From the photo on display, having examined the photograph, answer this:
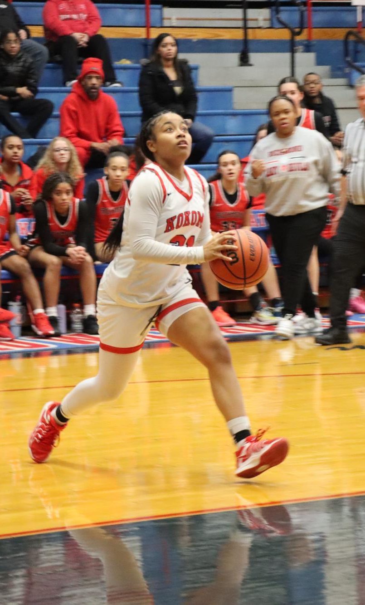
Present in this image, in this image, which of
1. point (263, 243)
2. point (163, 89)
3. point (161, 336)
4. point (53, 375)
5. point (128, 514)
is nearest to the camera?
point (128, 514)

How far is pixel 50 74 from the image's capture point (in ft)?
59.2

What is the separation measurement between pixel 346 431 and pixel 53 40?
436 inches

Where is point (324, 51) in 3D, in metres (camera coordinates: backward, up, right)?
(-21.35, 3.33, 1.89)

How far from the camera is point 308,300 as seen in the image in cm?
1298

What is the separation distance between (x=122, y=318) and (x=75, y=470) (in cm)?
75

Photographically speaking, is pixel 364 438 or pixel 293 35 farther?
pixel 293 35

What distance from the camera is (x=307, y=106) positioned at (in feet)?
55.4

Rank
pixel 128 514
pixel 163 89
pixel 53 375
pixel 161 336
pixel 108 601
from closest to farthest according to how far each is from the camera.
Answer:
pixel 108 601, pixel 128 514, pixel 53 375, pixel 161 336, pixel 163 89

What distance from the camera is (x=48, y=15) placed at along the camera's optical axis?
17571mm

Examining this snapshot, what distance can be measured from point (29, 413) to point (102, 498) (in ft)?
8.39

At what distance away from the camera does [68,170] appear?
46.2ft

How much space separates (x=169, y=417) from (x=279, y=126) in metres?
4.26

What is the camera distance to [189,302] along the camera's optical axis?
21.4 ft

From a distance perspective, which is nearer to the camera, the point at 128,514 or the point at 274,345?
the point at 128,514

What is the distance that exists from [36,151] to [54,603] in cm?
1165

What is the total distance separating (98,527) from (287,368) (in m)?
5.16

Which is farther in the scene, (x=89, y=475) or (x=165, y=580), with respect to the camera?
(x=89, y=475)

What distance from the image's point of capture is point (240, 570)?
180 inches

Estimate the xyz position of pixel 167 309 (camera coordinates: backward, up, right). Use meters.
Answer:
(-6.54, -0.03, -0.06)

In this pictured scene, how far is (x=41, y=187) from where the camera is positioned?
14.2 meters

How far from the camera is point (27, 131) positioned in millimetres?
16117

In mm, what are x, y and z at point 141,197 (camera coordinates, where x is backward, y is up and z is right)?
(-6180, 406, -159)
